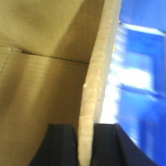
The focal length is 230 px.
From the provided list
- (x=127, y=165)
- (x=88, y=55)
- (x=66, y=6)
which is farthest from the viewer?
(x=88, y=55)

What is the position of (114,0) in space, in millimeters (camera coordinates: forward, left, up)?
(152, -21, 54)

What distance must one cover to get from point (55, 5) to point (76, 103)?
140 mm

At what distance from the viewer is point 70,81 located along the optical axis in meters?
0.34

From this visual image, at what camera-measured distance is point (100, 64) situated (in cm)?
12.1

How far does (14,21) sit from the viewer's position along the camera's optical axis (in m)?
0.30

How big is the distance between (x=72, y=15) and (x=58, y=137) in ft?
0.66

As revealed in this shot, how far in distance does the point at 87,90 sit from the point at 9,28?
240 millimetres

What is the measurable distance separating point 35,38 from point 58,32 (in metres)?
0.04

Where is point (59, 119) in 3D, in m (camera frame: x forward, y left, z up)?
(0.307, 0.031, -0.047)

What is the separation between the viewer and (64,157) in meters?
0.09

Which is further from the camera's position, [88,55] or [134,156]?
[88,55]

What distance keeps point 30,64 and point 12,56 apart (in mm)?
29

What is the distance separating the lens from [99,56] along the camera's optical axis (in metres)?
0.12

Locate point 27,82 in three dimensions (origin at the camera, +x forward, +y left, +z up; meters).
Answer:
(0.322, 0.077, 0.001)

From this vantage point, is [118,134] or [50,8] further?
[50,8]

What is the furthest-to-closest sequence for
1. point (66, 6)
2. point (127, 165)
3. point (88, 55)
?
point (88, 55)
point (66, 6)
point (127, 165)

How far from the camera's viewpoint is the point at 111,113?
33.5 centimetres

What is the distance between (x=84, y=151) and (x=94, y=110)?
0.02m

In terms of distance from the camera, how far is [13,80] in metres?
0.32

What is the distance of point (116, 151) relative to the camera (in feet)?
0.31

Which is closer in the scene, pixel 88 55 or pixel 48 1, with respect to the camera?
pixel 48 1

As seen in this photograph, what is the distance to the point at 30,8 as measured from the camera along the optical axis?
280 mm
